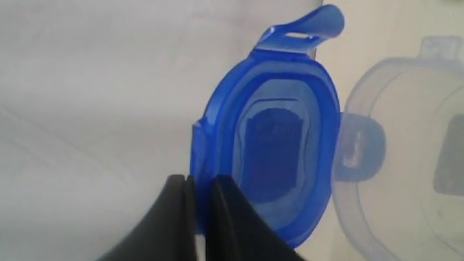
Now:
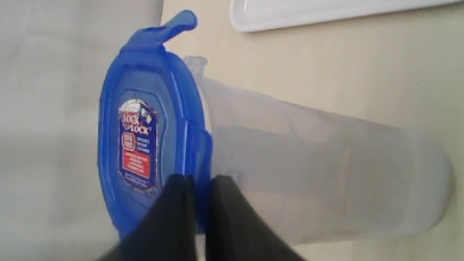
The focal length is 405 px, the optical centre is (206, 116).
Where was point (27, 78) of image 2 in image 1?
[193, 63]
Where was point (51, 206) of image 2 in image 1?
hidden
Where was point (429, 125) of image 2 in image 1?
out of view
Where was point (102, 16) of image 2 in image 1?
out of view
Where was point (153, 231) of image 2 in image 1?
on the gripper
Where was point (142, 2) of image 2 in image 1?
out of view
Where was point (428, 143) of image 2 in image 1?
out of view
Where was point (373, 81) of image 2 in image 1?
out of view
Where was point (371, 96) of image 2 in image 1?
out of view
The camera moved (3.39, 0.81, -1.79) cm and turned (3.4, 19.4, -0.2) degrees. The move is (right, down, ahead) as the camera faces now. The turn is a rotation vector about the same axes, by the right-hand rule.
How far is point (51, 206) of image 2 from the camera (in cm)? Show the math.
Match in image 1: hidden, so can't triangulate
Depth ≈ 54.7 cm
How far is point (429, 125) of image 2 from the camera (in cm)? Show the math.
Match in image 1: out of view, so can't triangulate
Depth ≈ 24.5 cm
